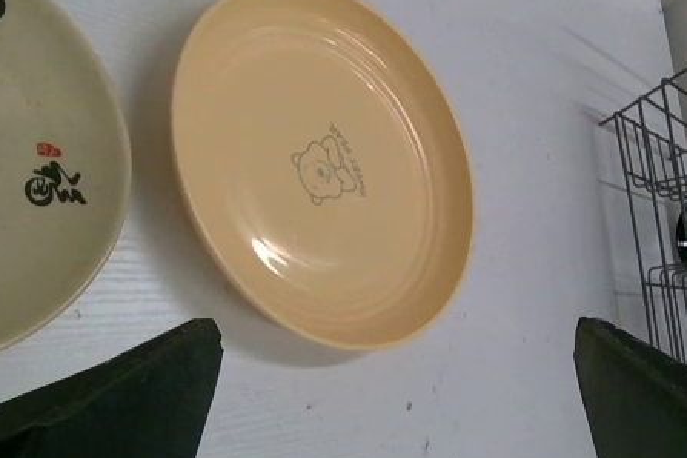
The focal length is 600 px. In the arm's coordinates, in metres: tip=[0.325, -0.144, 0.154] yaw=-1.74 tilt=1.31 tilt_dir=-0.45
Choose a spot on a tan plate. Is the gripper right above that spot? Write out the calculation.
Tan plate: pixel (321, 155)
Spot straight below the gripper: (153, 381)
Error right in the picture: about 0.074 m
Error up in the picture: about 0.126 m
Picture right, in the arm's axes = (cos(yaw), sin(yaw)) = (cos(-1.74), sin(-1.74)) = (-0.168, -0.986)
Picture up, in the arm's axes = (-sin(yaw), cos(yaw)) = (0.986, -0.168)
Move = error right * picture right + error up * picture up = 0.074 * (-0.168, -0.986) + 0.126 * (0.986, -0.168) = (0.112, -0.094) m
Target = tip + move = (0.325, -0.144) + (0.112, -0.094) = (0.437, -0.238) m
Distance to move = sqrt(0.112^2 + (-0.094)^2) = 0.146 m
Lined up (within 0.02 m)? 0.146 >= 0.02, so no
